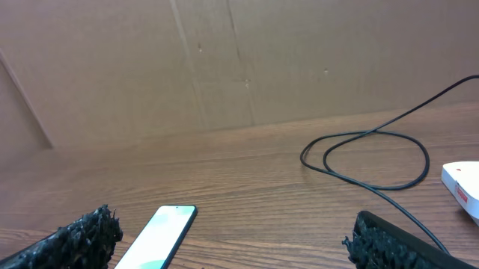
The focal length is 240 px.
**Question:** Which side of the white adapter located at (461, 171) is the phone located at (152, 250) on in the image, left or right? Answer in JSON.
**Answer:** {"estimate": "left"}

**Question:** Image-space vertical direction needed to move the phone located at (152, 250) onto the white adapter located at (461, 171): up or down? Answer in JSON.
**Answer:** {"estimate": "up"}

